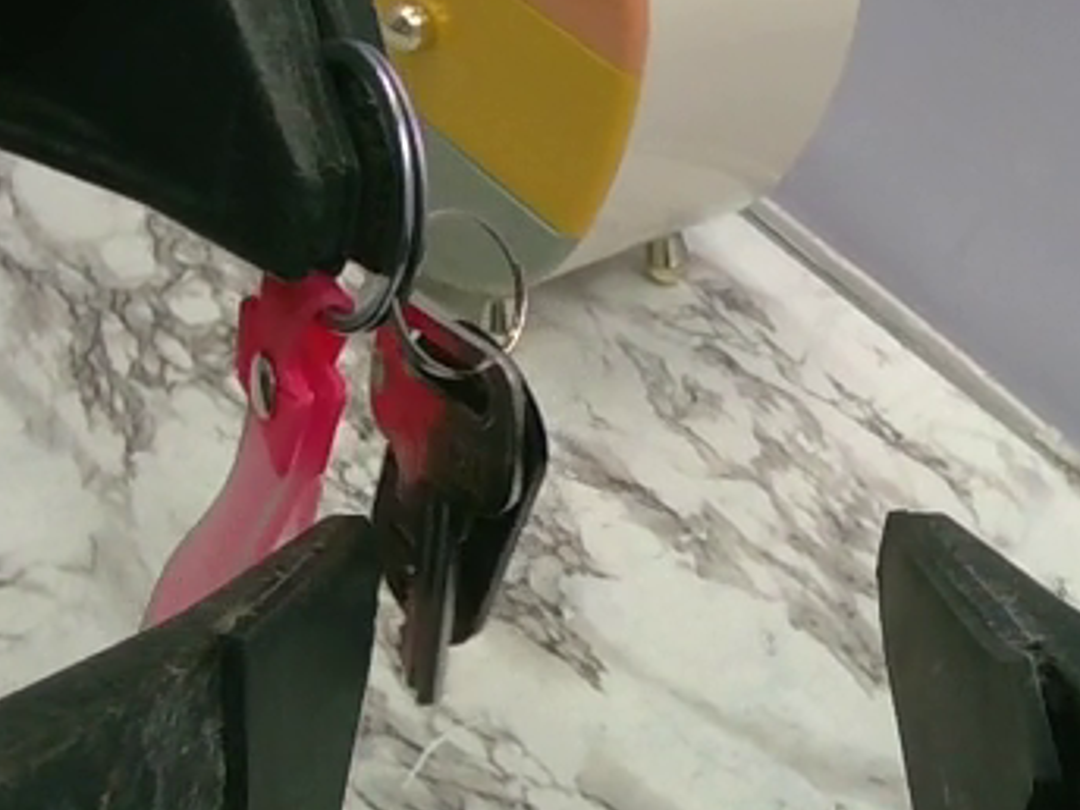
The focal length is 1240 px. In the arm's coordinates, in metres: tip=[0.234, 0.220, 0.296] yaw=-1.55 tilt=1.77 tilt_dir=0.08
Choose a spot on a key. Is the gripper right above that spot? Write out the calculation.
Key: at (450, 425)
Going straight down, the gripper lands: below the image
Gap right in the image: about -0.024 m
Gap up in the image: about 0.005 m
Image right, in the arm's axes = (cos(yaw), sin(yaw)) = (cos(-1.55), sin(-1.55)) = (0.021, -1.000)
Image up, in the arm's axes = (-sin(yaw), cos(yaw)) = (1.000, 0.021)
Move = gap right * image right + gap up * image up = -0.024 * (0.021, -1.000) + 0.005 * (1.000, 0.021) = (0.004, 0.024) m
Goal = tip + move = (0.234, 0.220) + (0.004, 0.024) = (0.238, 0.244) m
Length of the move = sqrt(0.004^2 + 0.024^2) = 0.024 m
Lined up (within 0.02 m)? 0.024 >= 0.02, so no
